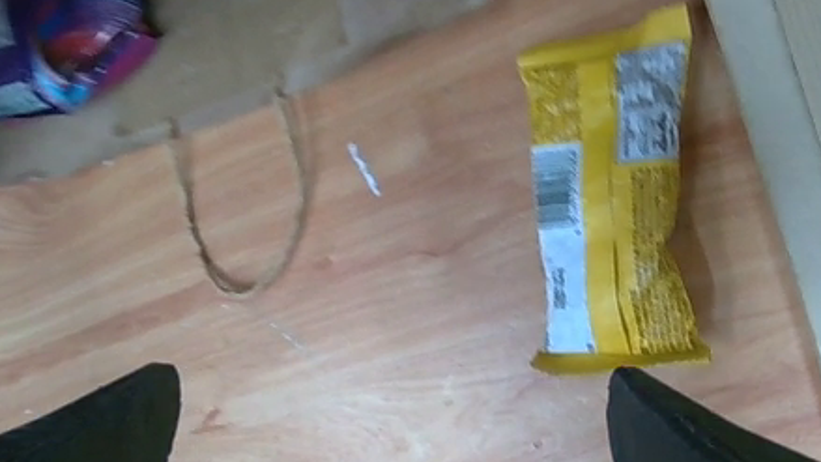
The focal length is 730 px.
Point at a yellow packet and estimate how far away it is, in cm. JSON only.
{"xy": [606, 92], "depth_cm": 25.7}
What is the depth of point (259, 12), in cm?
32.7
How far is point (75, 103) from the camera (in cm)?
37.4
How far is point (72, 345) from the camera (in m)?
0.417
